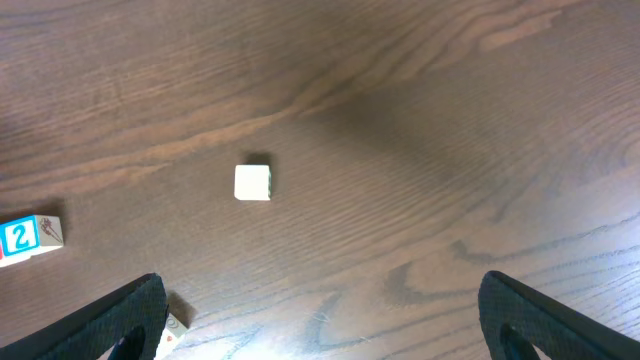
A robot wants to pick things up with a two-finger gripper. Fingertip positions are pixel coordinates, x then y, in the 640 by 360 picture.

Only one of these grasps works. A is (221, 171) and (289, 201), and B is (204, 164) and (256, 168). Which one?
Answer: A

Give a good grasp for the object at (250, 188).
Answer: [[228, 185], [281, 186]]

